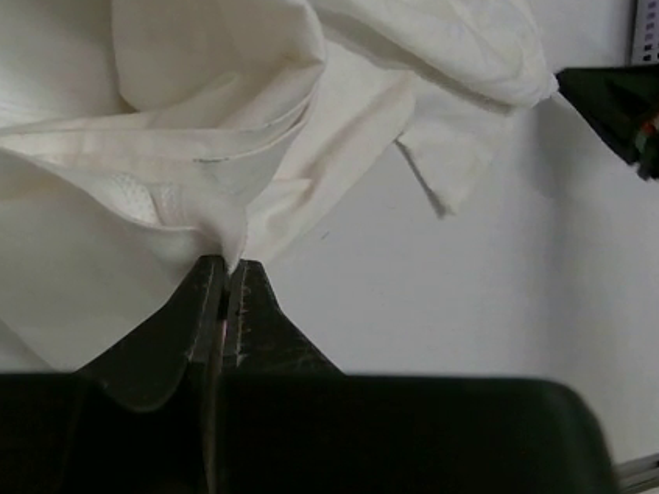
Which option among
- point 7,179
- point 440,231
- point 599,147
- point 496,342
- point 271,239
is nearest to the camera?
point 7,179

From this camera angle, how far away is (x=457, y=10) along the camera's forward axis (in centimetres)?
38.7

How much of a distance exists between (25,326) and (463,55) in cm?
29.6

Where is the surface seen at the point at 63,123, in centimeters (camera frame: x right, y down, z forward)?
(-10.8, -5.0, 23.6)

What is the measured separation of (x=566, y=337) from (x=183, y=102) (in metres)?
0.44

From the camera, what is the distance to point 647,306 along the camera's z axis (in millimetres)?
689

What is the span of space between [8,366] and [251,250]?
4.91 inches

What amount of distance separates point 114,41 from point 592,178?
1.562 ft

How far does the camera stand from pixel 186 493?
6.7 cm

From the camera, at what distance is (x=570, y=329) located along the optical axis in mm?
572

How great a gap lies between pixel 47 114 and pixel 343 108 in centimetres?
16.8

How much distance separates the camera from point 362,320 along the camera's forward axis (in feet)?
1.26

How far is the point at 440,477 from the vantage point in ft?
0.11

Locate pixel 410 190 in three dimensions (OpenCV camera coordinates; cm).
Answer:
(5.2, -3.7, 40.6)

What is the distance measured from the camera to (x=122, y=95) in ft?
0.83

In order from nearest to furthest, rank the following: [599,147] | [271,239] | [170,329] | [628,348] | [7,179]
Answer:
[170,329] → [7,179] → [271,239] → [599,147] → [628,348]

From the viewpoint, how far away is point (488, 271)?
47.6 centimetres

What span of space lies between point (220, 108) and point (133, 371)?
0.545 feet

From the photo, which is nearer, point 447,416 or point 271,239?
point 447,416

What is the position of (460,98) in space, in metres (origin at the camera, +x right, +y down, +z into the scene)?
(0.090, -0.103, 0.433)

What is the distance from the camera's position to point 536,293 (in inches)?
20.73

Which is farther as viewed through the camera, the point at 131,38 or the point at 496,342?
the point at 496,342

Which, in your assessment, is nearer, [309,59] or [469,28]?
[309,59]
